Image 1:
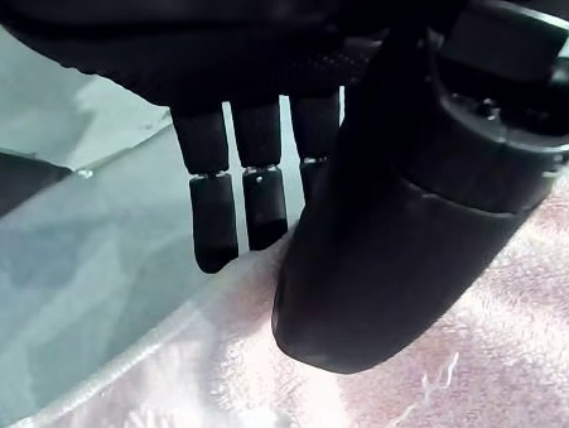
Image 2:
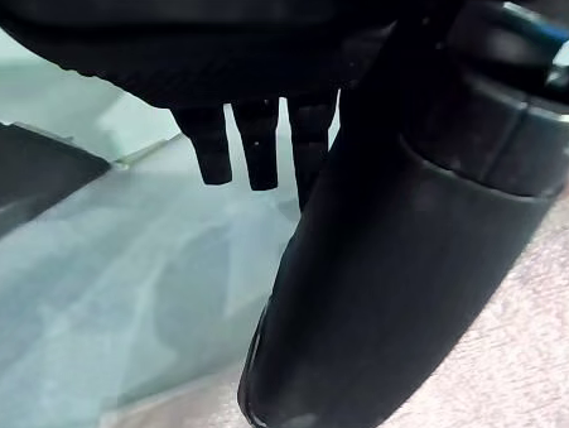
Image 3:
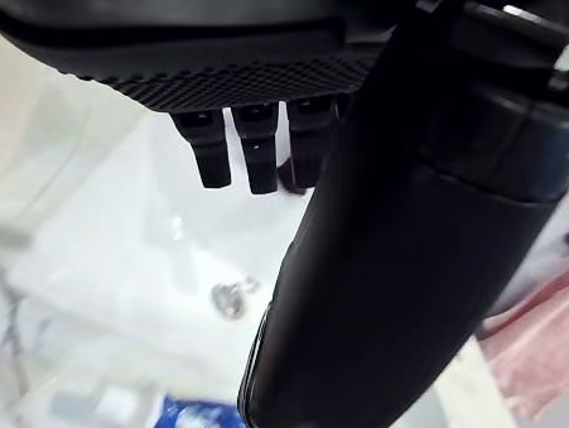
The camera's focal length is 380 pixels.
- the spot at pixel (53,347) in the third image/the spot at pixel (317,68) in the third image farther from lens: spot at pixel (53,347) in the third image
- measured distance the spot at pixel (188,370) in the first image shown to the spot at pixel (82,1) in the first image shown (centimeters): 11.3
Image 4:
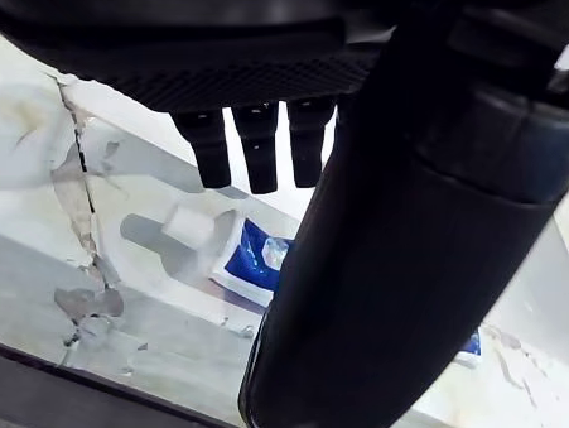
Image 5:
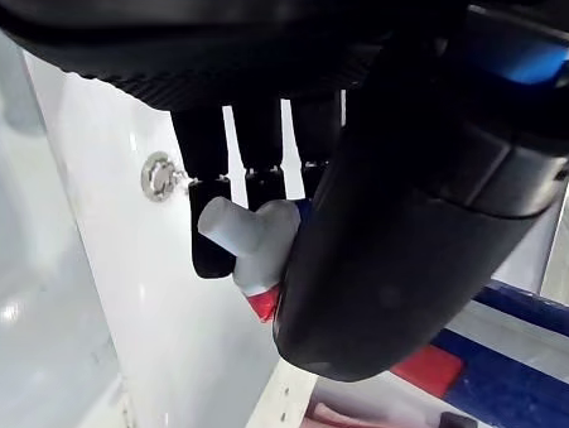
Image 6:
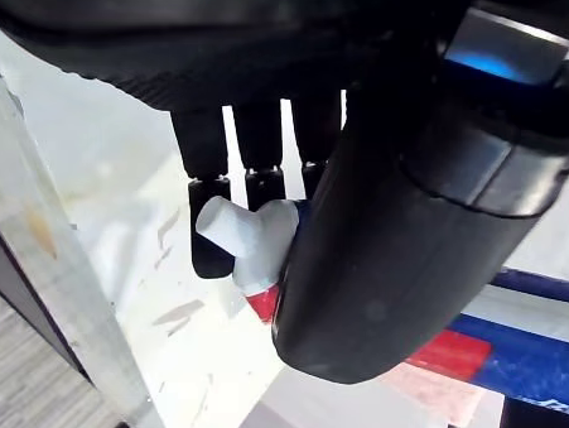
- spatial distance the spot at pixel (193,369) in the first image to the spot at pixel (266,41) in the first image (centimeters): 10.8
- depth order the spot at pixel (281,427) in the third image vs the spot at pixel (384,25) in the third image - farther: spot at pixel (281,427) in the third image
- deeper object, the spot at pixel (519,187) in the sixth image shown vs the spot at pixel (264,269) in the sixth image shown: spot at pixel (264,269) in the sixth image shown
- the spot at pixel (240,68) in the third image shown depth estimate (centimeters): 7.0
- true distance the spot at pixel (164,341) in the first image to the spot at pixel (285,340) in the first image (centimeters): 5.3
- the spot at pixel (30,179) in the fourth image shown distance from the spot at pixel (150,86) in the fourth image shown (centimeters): 14.5
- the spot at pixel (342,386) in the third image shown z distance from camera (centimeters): 6.6
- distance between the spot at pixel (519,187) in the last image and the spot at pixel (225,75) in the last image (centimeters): 5.4
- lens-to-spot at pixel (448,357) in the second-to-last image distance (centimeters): 8.2
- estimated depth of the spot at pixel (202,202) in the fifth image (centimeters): 13.6
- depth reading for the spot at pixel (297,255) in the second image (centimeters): 7.4
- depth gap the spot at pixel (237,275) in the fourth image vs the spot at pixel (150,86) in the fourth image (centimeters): 12.9
